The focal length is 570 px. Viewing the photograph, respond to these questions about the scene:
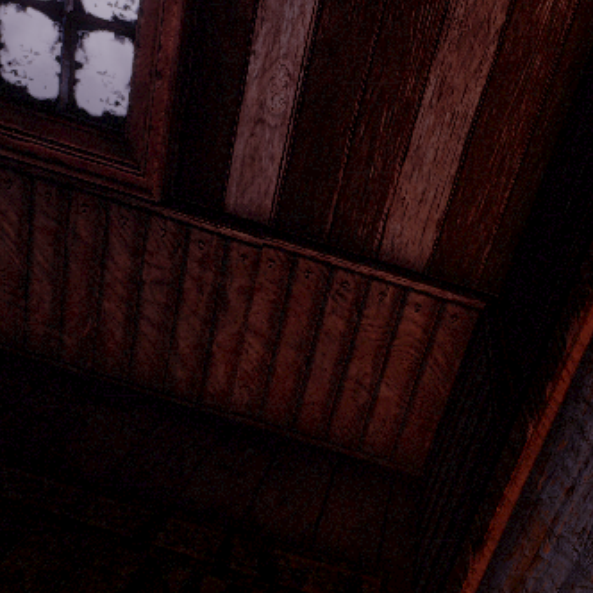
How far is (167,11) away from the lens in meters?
1.98

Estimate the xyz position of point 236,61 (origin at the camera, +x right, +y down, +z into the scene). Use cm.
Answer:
(-19, -82, 206)

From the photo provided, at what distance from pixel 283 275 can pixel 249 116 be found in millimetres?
592

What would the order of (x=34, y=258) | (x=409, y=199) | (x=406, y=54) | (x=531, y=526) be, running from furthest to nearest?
(x=34, y=258) > (x=409, y=199) > (x=406, y=54) > (x=531, y=526)

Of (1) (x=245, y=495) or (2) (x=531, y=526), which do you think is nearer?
(2) (x=531, y=526)

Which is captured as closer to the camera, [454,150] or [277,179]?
[454,150]

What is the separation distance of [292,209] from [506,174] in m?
0.80

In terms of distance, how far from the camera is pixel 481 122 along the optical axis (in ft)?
6.21

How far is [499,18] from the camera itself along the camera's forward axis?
69.8 inches

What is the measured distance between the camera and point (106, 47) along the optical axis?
243 inches

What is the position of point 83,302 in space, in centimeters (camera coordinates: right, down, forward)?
(-84, 2, 252)

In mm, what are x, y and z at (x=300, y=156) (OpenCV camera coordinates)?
(32, -511, 2108)

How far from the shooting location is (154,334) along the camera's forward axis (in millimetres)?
2490

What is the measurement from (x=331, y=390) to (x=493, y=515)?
1314 mm

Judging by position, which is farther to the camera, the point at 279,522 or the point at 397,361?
the point at 397,361

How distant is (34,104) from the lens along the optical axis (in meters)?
2.32

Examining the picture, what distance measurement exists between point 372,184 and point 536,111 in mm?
622

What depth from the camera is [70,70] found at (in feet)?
7.40

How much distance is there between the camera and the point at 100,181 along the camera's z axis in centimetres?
226

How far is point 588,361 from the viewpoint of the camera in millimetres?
930

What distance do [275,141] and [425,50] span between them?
2.02 ft

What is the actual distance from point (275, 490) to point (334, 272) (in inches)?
33.5

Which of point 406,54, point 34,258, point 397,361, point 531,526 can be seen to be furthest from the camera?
point 34,258
